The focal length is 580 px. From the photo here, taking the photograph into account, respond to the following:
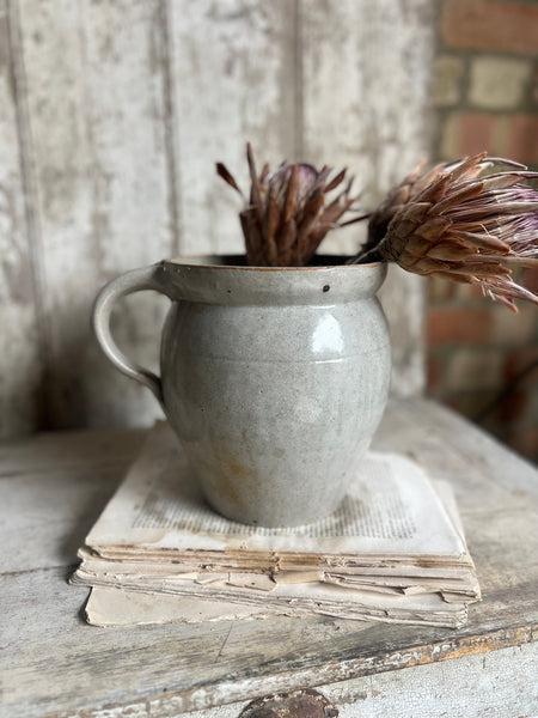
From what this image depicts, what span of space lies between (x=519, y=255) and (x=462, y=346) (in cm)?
74

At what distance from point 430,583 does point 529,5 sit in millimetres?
1017

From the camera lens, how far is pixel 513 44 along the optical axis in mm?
1012

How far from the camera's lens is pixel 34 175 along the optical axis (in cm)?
75

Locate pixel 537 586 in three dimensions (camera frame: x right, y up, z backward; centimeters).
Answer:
(21, -18, -46)

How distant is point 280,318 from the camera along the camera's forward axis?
0.45m

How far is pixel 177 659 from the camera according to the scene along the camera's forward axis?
39cm

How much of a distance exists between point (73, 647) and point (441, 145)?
962 mm

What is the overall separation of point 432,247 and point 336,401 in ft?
0.46

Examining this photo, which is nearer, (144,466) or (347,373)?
(347,373)

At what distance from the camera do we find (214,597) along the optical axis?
1.47 feet

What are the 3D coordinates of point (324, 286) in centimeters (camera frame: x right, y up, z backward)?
(4, 6, -45)

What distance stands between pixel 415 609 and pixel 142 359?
0.54 metres

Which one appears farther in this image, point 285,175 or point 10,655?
point 285,175

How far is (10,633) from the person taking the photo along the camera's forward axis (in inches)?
16.3

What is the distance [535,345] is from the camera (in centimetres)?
117

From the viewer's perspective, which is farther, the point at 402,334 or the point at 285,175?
the point at 402,334

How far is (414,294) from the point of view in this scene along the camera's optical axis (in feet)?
3.01

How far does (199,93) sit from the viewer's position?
779 millimetres

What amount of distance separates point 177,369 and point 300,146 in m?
0.48

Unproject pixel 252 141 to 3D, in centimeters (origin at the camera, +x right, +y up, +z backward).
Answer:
(-2, 30, -81)

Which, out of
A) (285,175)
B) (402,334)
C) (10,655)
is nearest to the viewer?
(10,655)

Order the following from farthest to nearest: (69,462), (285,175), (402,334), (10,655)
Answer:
1. (402,334)
2. (69,462)
3. (285,175)
4. (10,655)
